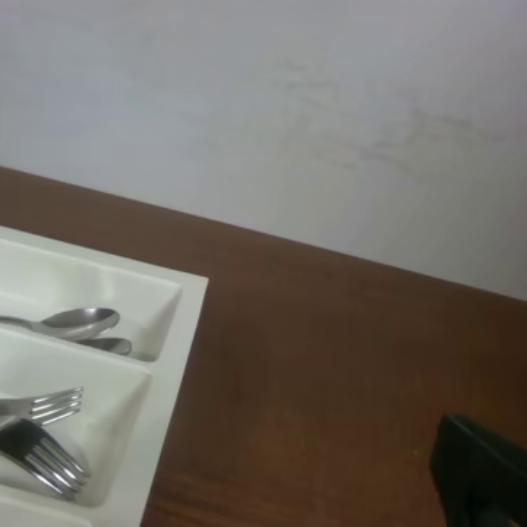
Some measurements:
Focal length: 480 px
> If I wanted my jaws lined up with the spoon @ (75,324), how far would I slide sideways? Measure in centimetres. Tell me briefly.
9.7 centimeters left or so.
> Range to the spoon @ (75,324)? Measure in centimetres. Tell me briefly.
Looks like 35.6 centimeters.
